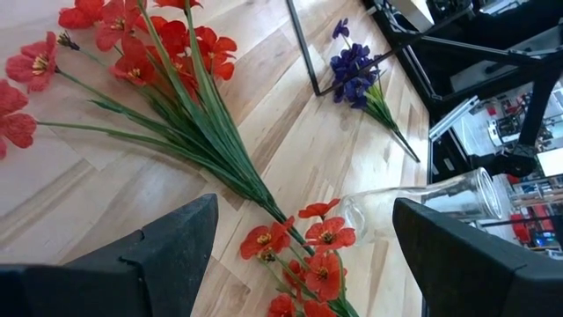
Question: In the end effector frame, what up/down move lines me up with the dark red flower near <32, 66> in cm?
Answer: up 5.1 cm

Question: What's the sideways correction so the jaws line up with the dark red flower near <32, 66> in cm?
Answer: left 14.9 cm

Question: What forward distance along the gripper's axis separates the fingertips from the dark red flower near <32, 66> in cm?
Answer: roughly 6.7 cm

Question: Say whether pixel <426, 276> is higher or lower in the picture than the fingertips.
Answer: lower

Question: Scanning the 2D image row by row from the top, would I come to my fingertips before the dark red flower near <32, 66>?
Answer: no

